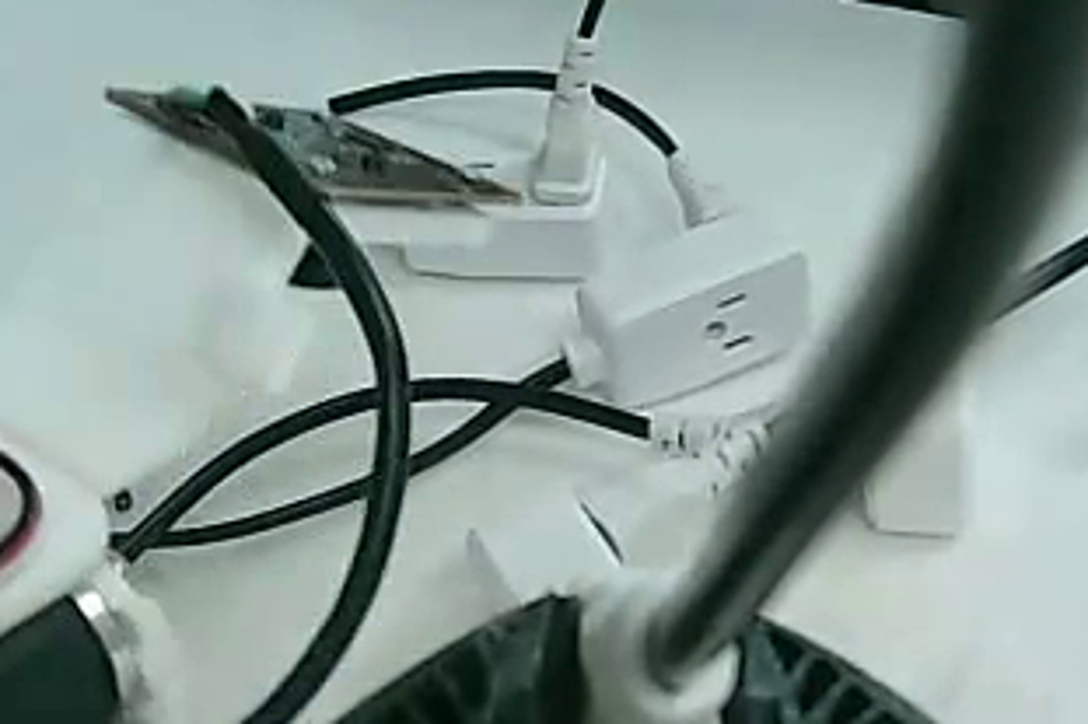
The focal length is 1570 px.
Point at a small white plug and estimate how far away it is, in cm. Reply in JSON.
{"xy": [568, 138], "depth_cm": 36.2}
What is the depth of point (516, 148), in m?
0.426
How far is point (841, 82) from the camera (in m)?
0.448
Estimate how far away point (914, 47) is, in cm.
46.4
